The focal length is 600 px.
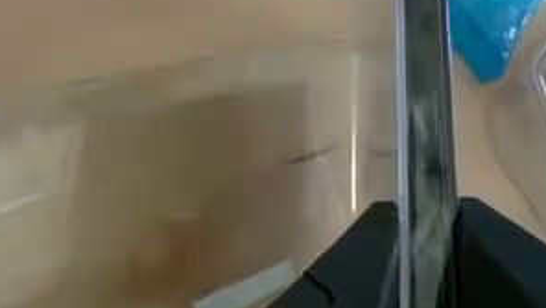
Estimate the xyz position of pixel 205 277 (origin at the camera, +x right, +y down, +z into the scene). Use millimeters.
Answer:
(-24, 45, 229)

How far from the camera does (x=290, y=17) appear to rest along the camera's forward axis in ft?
0.920

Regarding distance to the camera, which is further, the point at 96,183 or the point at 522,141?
the point at 522,141

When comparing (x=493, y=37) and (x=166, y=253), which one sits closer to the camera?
(x=166, y=253)

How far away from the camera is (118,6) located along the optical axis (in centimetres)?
23.4

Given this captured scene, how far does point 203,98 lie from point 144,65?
2.6 cm

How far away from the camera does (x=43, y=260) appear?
20.1 centimetres

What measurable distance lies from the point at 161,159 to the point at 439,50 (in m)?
0.147

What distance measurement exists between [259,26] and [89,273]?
0.126m

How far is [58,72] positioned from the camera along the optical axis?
0.217 meters

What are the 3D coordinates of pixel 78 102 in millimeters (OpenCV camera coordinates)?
(-67, -18, 218)

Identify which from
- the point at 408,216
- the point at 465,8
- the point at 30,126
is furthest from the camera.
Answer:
the point at 465,8

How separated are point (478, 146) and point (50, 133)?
0.742 feet

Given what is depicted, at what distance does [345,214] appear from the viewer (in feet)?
0.891

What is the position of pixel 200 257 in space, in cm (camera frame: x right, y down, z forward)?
(-2.6, 3.8, 22.9)

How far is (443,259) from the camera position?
90 mm

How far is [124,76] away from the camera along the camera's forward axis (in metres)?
0.230

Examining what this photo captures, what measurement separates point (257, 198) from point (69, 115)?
78 mm

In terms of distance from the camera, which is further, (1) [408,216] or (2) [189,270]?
(2) [189,270]

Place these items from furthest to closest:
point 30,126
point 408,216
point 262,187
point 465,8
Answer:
1. point 465,8
2. point 262,187
3. point 30,126
4. point 408,216

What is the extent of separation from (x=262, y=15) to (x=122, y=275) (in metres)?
0.128

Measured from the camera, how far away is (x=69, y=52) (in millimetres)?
220

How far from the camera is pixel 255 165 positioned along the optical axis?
0.826ft
